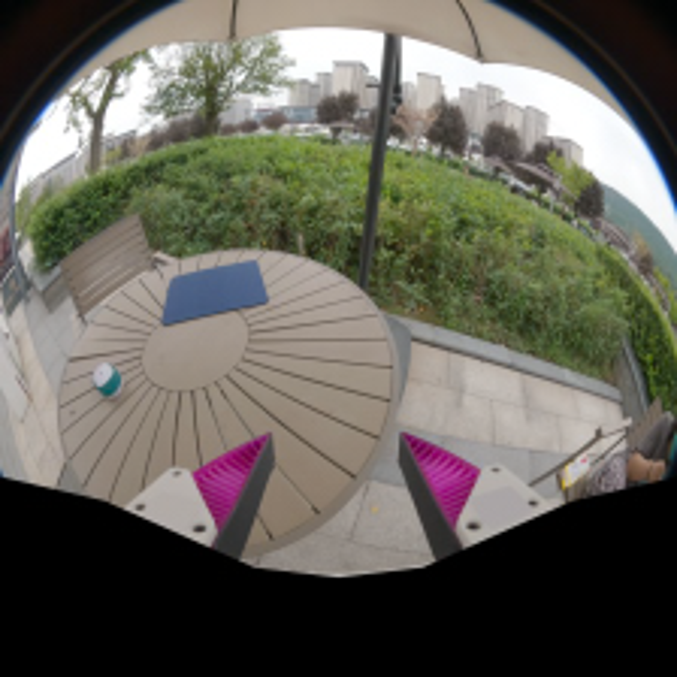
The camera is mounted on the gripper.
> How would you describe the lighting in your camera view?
Soft, overcast daylight
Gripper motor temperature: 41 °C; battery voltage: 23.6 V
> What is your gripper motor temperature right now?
41 °C
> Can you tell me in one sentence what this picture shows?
It shows a round slatted outdoor table with a dark blue rectangular item and a small cup-like container on it, seen past my gripper's two magenta-lined fingers.
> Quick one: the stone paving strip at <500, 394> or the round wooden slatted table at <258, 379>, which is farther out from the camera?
stone paving strip
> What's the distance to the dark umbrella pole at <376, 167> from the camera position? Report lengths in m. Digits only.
0.78
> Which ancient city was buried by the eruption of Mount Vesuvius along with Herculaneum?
Pompeii
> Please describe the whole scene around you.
I'm on a paved outdoor terrace under a beige umbrella, with a round slatted table and a slatted chair in front of me. Beyond the table is a broad stretch of green bushes. Trees and a row of tall pale buildings stand in the background under a pale sky.
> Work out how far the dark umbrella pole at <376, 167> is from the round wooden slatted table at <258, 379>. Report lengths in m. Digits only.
0.80
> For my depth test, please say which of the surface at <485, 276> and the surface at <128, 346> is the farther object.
surface at <485, 276>
